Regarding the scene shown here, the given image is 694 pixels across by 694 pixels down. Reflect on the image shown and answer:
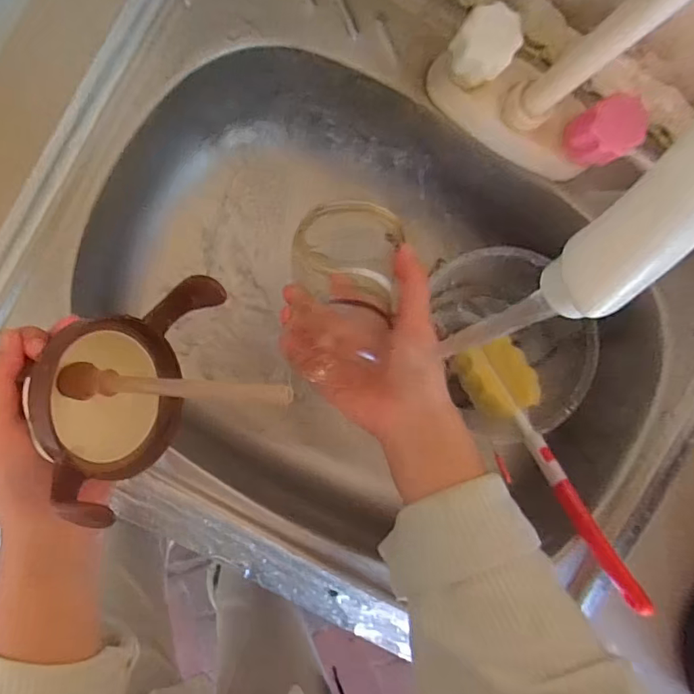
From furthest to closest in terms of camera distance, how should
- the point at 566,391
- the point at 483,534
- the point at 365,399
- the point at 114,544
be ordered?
the point at 114,544, the point at 566,391, the point at 365,399, the point at 483,534

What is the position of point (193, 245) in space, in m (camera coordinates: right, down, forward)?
(-0.149, -0.094, 0.454)

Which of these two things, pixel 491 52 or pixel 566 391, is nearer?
pixel 491 52

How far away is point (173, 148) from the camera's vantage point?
43.2 cm

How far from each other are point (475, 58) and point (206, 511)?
1.147 feet

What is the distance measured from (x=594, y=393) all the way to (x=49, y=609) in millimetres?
446

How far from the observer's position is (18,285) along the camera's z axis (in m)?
0.313

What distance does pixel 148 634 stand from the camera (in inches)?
20.08

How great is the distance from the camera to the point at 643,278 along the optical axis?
17.4 cm

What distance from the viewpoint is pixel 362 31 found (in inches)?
14.86

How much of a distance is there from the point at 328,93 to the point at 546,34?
15.9cm

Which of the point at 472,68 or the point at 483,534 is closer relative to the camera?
the point at 483,534

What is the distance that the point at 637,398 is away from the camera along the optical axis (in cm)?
44.1

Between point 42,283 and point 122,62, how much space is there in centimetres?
16.3

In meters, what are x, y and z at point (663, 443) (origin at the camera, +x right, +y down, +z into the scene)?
(0.243, 0.080, 0.429)

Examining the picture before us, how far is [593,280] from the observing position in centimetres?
17.4

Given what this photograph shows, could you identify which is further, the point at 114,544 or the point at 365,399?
the point at 114,544

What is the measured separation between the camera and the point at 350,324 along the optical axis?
1.063 ft

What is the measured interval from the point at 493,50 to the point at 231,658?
0.659 meters

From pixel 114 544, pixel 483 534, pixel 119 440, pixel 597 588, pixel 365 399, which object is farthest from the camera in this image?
pixel 114 544

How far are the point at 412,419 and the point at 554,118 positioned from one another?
0.751ft

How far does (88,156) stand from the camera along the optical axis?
1.070 feet

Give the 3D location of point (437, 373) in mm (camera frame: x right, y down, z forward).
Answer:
(51, 18, 308)
